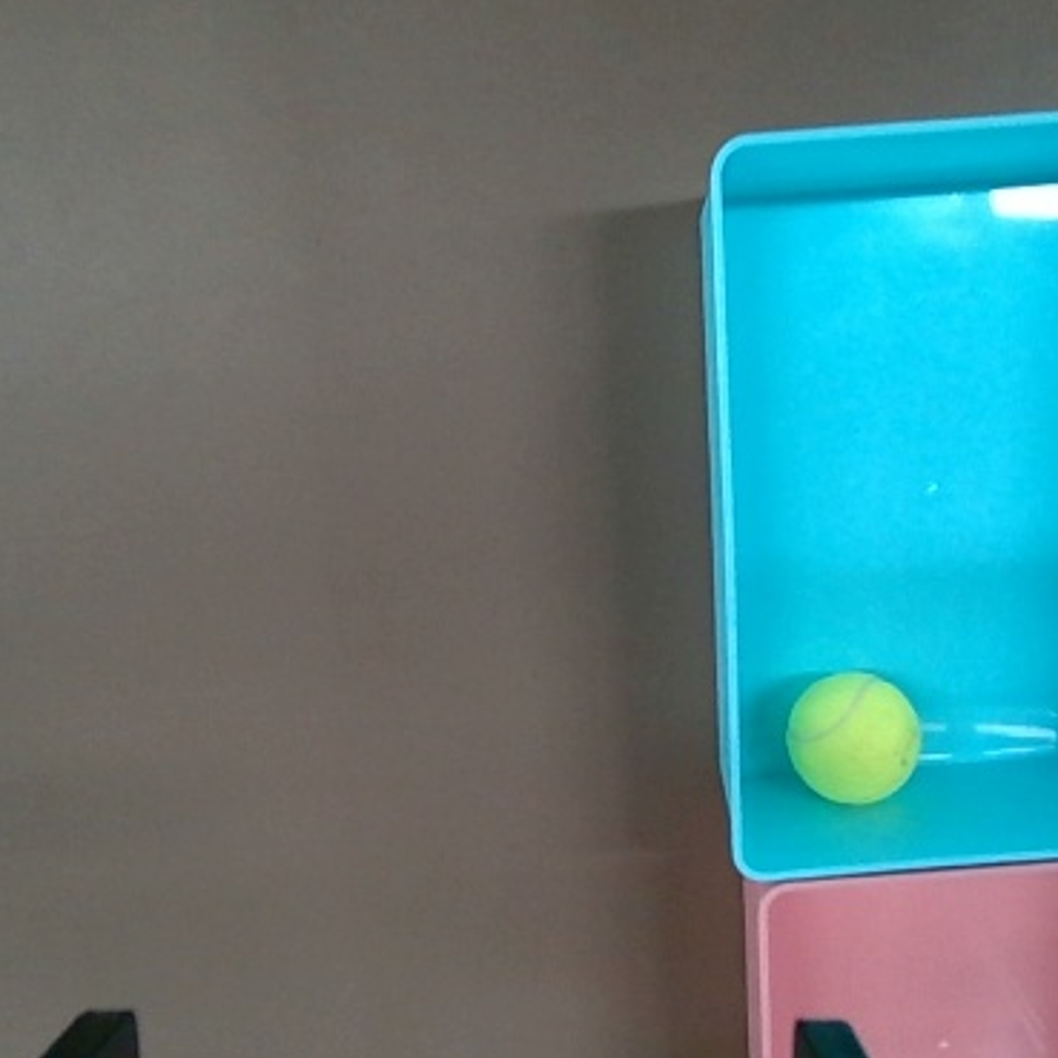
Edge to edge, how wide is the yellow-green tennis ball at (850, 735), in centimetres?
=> 6.5 cm.
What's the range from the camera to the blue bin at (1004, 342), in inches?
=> 21.4 in.
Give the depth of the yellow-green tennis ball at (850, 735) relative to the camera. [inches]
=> 21.8 in.
